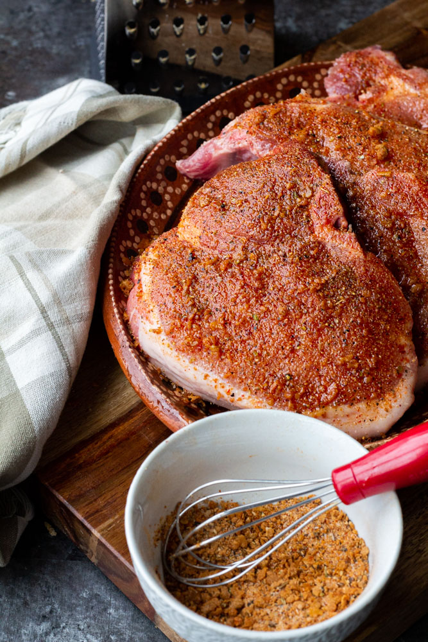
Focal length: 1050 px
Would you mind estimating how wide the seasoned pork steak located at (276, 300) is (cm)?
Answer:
Approximately 16 centimetres.
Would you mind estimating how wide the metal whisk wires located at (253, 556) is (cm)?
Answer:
Approximately 4 centimetres.
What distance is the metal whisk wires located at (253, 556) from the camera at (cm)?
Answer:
Maybe 51 centimetres.
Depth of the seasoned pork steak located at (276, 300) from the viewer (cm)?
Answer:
55 centimetres.
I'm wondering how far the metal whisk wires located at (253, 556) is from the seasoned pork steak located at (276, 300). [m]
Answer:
Estimated: 0.13 metres.
